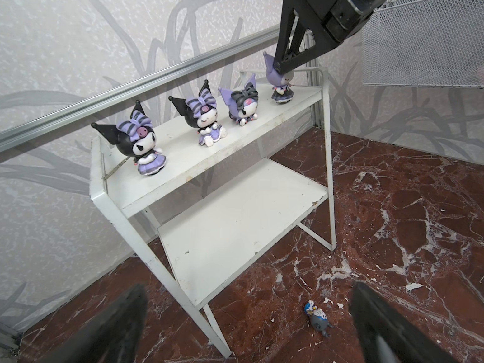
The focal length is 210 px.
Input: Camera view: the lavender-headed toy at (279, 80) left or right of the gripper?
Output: Right, as far as I can tell.
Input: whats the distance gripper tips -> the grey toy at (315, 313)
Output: The fingertips are 33.9 centimeters from the grey toy at (315, 313).
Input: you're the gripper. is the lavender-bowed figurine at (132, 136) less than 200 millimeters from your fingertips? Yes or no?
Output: yes
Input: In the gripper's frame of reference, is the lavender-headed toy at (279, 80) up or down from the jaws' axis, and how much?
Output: For the arm to point straight at the lavender-headed toy at (279, 80), its up/down shift in the tool frame is 7.0 centimeters up.
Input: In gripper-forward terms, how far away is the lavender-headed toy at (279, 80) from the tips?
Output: Approx. 21.6 centimeters.
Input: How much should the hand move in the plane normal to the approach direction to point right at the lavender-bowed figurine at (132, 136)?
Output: To line the gripper up with the lavender-bowed figurine at (132, 136) in its own frame, it should move 10.5 centimeters left and 3.1 centimeters up.
